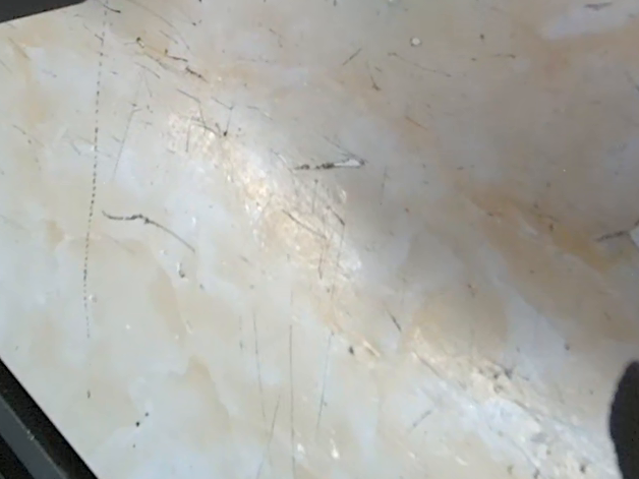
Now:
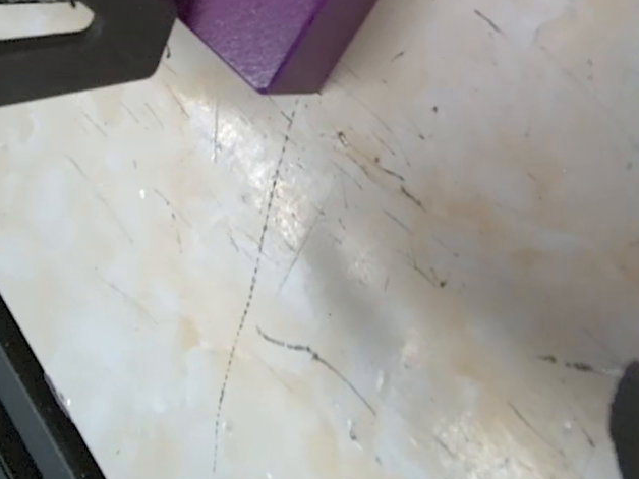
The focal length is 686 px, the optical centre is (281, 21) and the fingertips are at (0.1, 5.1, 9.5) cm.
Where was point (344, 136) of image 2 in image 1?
[141, 40]
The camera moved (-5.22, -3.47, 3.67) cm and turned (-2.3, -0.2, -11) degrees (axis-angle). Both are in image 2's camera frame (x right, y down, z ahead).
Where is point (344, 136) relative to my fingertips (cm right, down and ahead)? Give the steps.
Same point in image 1: (141, 40)
Lens distortion: small
With the camera's turn undone = (141, 40) rotated by (2.3, 0.2, 11) degrees = (145, -14)
Disparity in x = 145 − 344 = -199 px
Pixels from centre = 145 − 281 = -136 px
Depth = (focal length × move right − pixels from centre × move ahead) / disparity = (686 × (-5.22) − (-136) × 3.67) / (-199) = (-3580.92 − (-499.12)) / (-199) = -3081.8 / (-199) = 15.5 cm
Right of the camera ≈ 1.4 cm
Down from the camera ≈ 2.4 cm
Offset = (right, down, depth) − fingertips = (1.4, 2.4, 15.5) − (0.1, 5.1, 9.5) = (1.3, -2.7, 6.0) cm
Between the fingers? no
